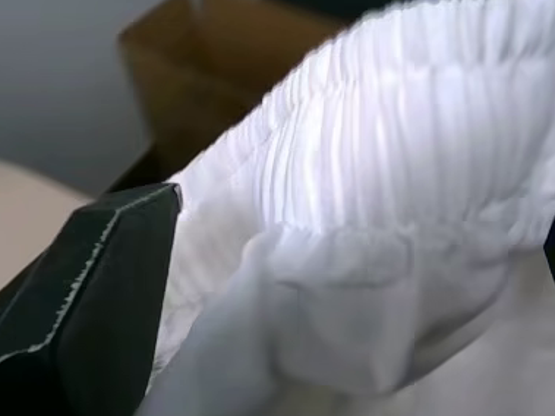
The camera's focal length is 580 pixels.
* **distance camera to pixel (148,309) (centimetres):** 8.6
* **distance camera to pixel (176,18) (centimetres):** 87.7
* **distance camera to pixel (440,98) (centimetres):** 8.0
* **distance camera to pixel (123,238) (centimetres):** 7.8
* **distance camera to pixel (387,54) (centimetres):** 8.4
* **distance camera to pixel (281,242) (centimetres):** 8.5
